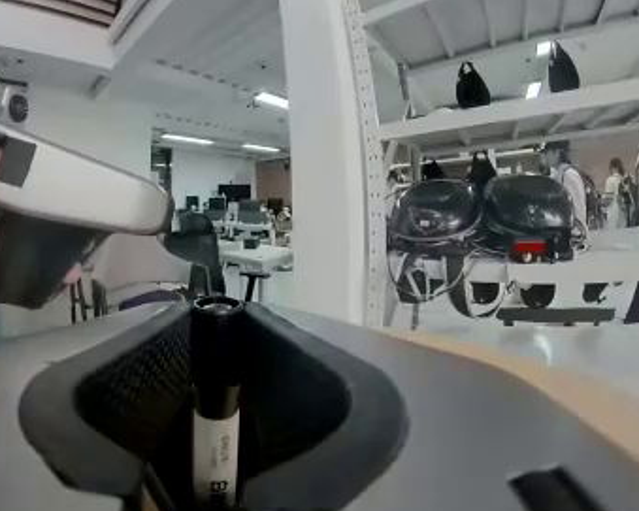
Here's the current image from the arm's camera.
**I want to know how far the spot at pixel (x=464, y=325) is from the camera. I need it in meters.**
Around 1.362 m.

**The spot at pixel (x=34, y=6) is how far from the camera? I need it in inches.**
Roughly 43.1 in from the viewpoint.

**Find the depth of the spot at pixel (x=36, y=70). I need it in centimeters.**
Somewhere near 174.2 cm.

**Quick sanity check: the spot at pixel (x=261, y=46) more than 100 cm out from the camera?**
Yes

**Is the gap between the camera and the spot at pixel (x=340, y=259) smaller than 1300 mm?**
Yes

